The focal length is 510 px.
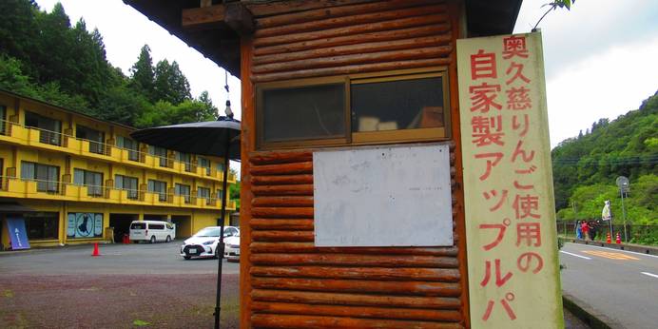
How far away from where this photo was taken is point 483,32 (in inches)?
219

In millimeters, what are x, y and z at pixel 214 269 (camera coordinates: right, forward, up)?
(-3752, 16641, -3441)

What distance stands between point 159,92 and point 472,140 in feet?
241

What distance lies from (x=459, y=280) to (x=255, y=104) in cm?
235

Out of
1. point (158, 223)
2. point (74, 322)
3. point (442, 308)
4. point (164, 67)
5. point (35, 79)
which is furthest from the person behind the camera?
point (164, 67)

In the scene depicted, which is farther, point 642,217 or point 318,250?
point 642,217

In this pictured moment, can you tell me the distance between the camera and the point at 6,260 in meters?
22.2

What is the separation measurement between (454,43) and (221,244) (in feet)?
11.7

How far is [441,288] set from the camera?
4.04 meters

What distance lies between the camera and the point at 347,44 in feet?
14.7

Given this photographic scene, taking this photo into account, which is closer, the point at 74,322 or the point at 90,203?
the point at 74,322

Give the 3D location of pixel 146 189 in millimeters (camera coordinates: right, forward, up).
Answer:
(-15644, 43656, -2165)

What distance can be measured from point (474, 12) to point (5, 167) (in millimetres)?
32855

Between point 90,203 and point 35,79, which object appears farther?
point 35,79

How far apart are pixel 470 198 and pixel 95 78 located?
60955 mm

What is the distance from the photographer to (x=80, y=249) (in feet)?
102

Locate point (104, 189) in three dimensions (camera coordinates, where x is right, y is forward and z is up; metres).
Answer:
(-17.08, 38.59, -1.91)

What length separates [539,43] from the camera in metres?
4.12

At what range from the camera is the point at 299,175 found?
4.45 m

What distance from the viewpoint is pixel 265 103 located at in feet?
15.4

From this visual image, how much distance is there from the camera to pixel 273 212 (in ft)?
14.7

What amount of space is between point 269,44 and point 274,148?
3.22ft

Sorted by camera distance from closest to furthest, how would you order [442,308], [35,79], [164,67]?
[442,308], [35,79], [164,67]
